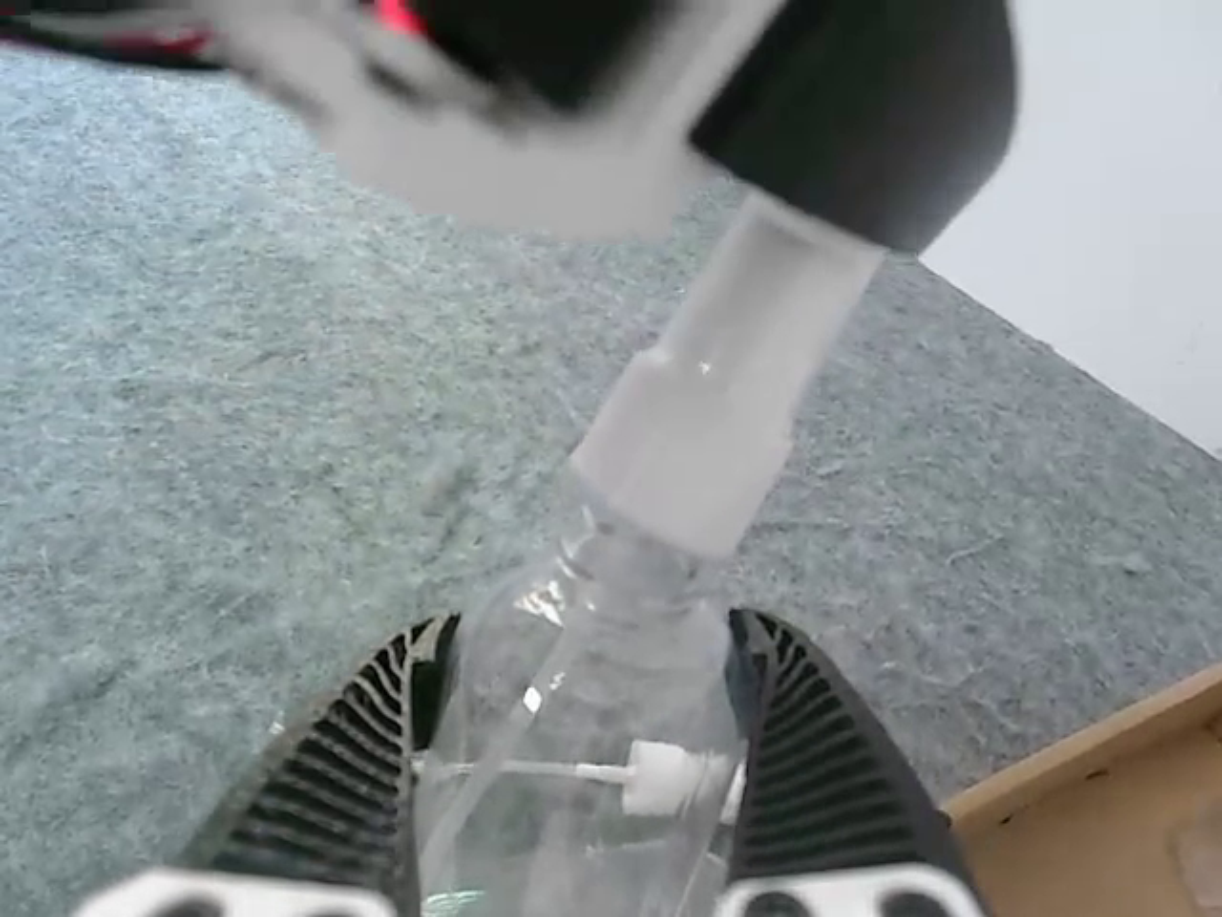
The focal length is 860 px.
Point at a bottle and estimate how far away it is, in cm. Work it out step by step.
Pixel: (583, 759)
Endpoints: (444, 704), (740, 714)
Apparent span = sqrt((740 - 444)^2 + (714 - 704)^2) = 296 px
Physical span: about 4.2 cm
Depth = focal length * physical span / apparent span = 860 * 4.2 / 296 = 12.2 cm
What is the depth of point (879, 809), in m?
0.091
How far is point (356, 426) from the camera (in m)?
0.303
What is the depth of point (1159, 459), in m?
0.384
